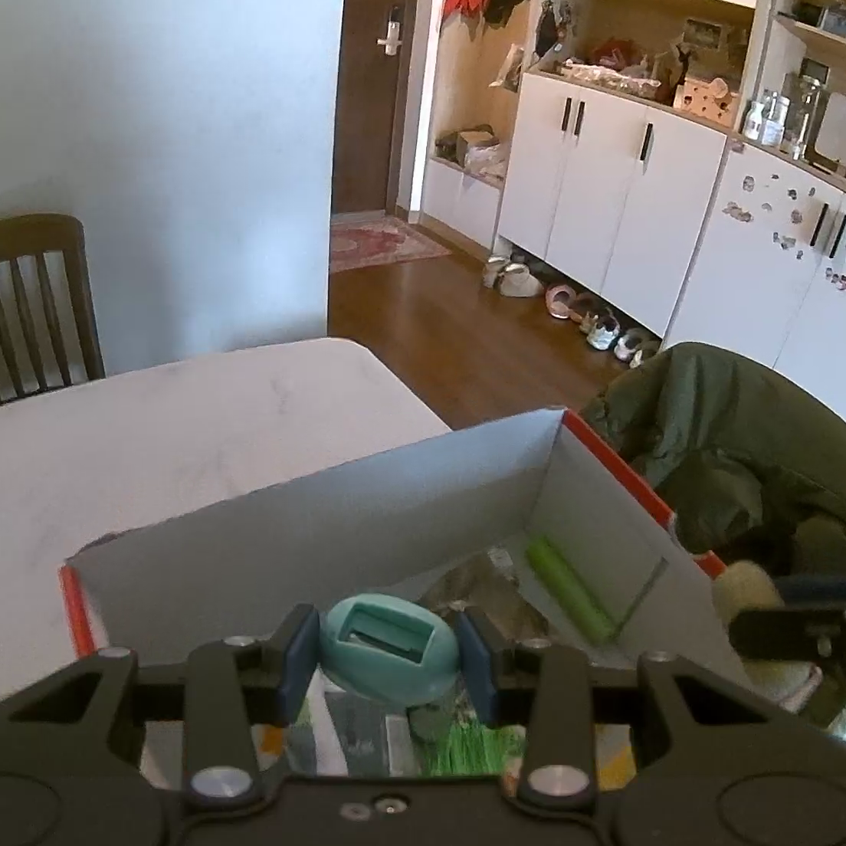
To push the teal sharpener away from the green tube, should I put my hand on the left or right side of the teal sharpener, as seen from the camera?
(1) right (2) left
1

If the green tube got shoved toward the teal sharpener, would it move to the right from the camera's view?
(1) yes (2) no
2

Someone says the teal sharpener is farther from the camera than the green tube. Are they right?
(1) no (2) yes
1

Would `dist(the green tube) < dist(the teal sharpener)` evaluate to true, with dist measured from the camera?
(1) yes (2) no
2

